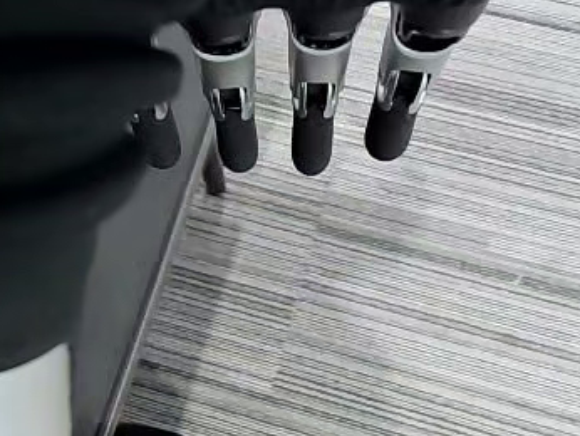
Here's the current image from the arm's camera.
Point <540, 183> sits 24.5 inches from the camera.
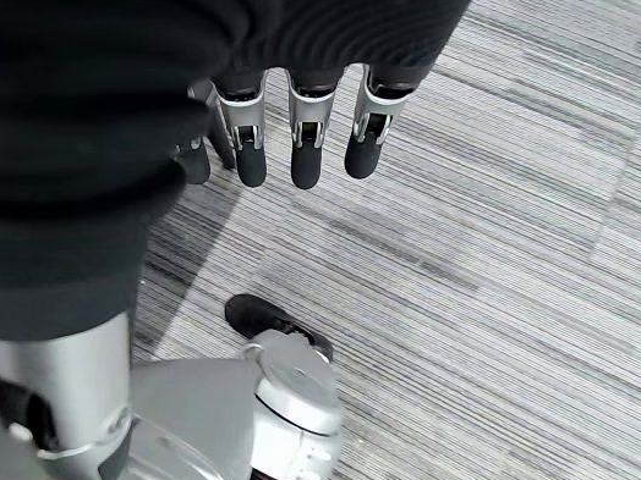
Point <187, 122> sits 2.7 inches from the camera.
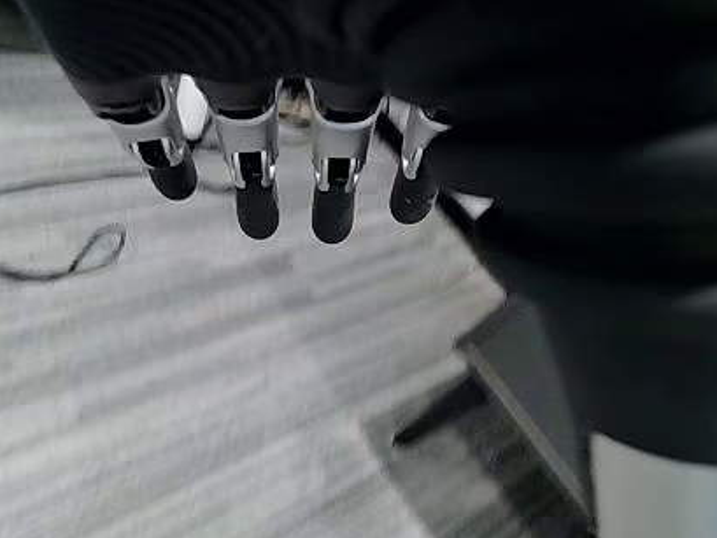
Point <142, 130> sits 5.5 inches from the camera.
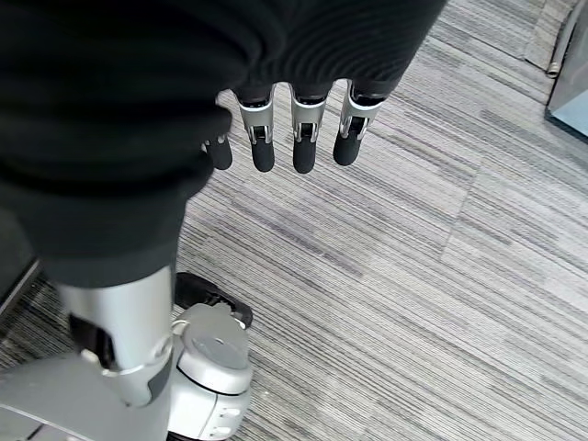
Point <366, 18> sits 2.7 inches from the camera.
